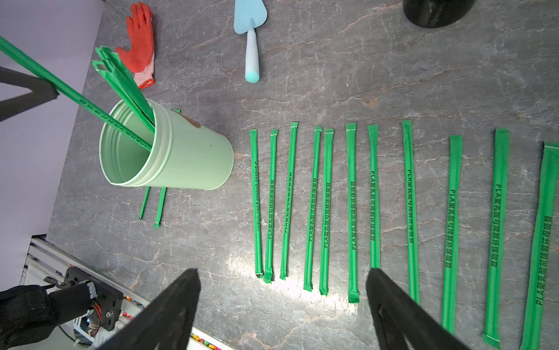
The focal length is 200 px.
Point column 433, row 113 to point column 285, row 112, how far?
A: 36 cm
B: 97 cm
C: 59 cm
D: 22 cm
D
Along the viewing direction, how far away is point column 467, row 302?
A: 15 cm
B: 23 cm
B
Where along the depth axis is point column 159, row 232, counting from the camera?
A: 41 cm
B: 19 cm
A
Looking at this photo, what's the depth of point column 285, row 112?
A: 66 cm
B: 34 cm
B
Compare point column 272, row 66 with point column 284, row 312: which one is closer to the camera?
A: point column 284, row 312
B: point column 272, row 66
A
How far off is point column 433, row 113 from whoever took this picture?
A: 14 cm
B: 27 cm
B
